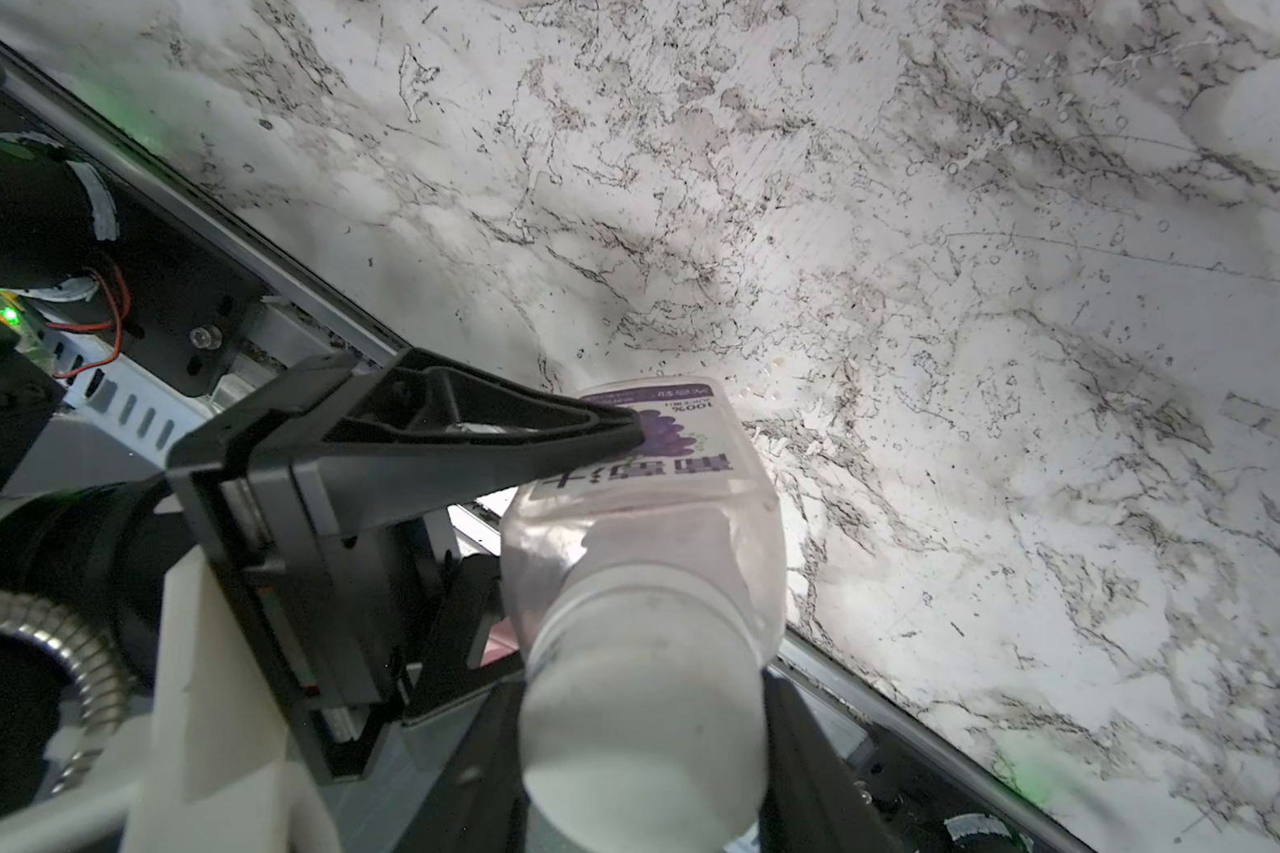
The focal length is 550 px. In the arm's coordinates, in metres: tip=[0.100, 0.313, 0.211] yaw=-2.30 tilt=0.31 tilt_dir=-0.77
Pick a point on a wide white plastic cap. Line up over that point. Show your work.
Wide white plastic cap: pixel (648, 745)
Spot straight below the gripper: (659, 718)
Offset right in the image ≈ -0.002 m
Offset up in the image ≈ 0.010 m (measured parallel to the ground, though from here the point appears below the landing spot)
Image right, in the arm's axes = (cos(yaw), sin(yaw)) = (cos(-2.30), sin(-2.30)) = (-0.666, -0.746)
Image up, in the arm's axes = (-sin(yaw), cos(yaw)) = (0.746, -0.666)
Move = offset right × image right + offset up × image up = -0.002 × (-0.666, -0.746) + 0.010 × (0.746, -0.666) = (0.009, -0.005) m
New position = tip + move = (0.100, 0.313) + (0.009, -0.005) = (0.109, 0.308) m
Distance to move = √(0.009² + (-0.005)²) = 0.010 m
Already lined up (within 0.02 m)? 0.010 < 0.02, so yes
